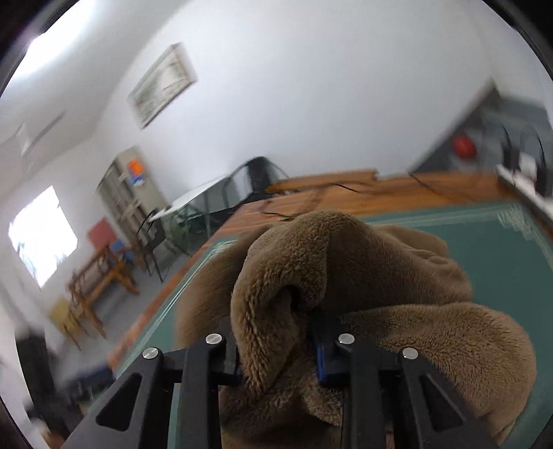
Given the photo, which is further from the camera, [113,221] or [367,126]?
[113,221]

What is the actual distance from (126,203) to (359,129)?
361.6cm

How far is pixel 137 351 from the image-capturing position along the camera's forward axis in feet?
1.026

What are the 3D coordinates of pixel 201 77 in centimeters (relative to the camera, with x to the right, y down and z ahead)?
(-83.3, -177.9, 164.0)

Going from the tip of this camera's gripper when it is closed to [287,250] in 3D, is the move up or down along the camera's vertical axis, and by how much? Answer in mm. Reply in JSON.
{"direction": "up", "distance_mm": 34}

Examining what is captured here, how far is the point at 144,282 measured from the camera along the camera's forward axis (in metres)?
2.407

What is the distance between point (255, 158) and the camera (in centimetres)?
200.8

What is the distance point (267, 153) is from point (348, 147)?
2.615 ft

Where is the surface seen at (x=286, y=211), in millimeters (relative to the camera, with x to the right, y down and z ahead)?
(17, -86, 549)

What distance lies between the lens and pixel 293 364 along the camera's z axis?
0.249 ft

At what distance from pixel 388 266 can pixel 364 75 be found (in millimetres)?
1854

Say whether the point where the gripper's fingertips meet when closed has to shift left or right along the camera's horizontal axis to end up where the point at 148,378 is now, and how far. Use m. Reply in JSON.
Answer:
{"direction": "left", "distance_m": 0.046}

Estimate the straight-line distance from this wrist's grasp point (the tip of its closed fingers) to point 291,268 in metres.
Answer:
0.056

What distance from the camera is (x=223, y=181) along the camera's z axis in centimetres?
225.4

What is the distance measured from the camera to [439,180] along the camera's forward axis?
1.238 feet

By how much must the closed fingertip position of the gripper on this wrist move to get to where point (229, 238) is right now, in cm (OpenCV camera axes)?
(-13.3, -5.2, 42.3)

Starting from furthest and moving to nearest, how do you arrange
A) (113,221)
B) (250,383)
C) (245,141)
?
(113,221)
(245,141)
(250,383)

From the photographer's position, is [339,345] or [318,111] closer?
[339,345]

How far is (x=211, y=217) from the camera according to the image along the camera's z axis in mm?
2277

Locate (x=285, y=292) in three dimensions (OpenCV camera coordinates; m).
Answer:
(0.002, 0.019, 0.083)

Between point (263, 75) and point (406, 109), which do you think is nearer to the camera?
point (406, 109)

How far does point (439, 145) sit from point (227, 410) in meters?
2.039

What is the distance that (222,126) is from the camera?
195.9 cm

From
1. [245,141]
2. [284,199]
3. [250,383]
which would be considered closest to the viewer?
[250,383]

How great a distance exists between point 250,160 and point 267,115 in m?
0.504

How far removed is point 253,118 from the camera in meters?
1.795

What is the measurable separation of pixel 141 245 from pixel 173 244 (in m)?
0.640
